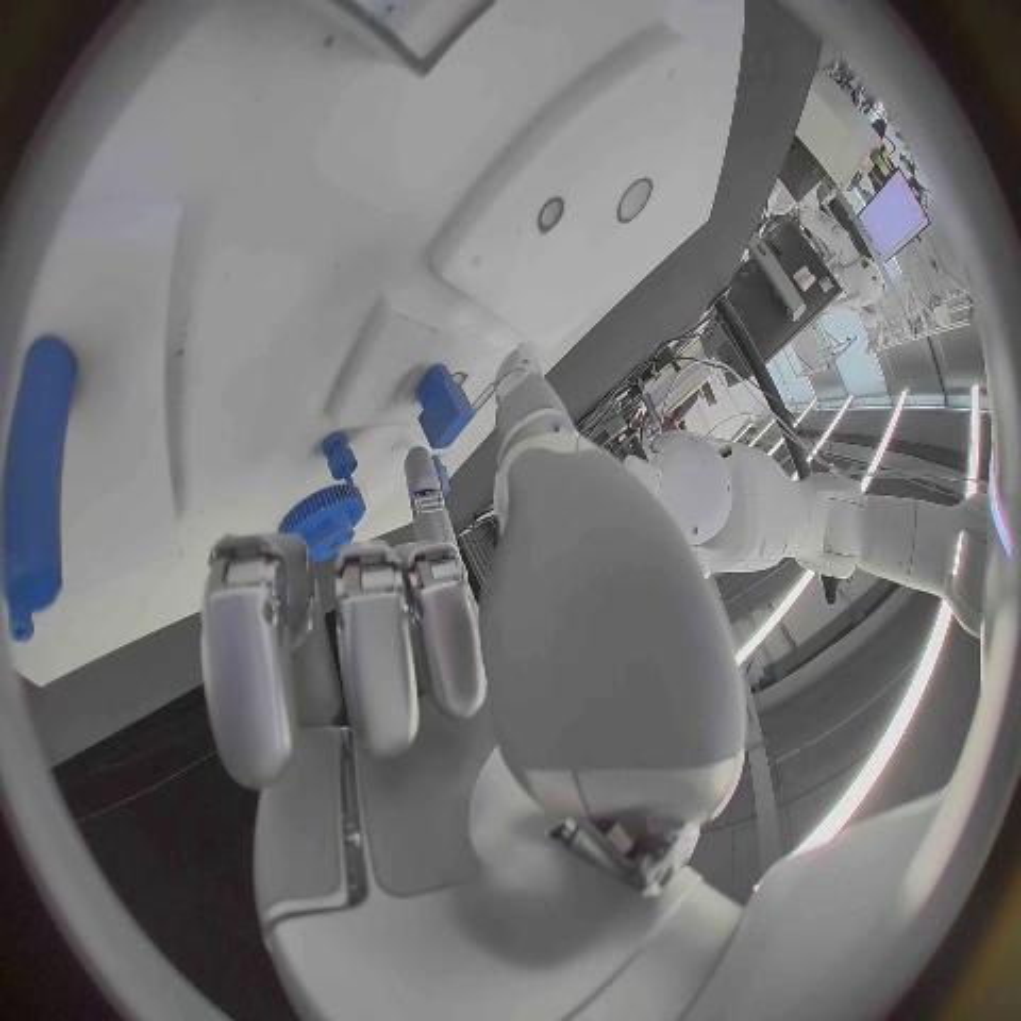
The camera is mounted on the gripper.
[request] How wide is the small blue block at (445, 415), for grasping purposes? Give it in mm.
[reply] 22 mm
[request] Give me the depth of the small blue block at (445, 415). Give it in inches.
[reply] 4.6 in
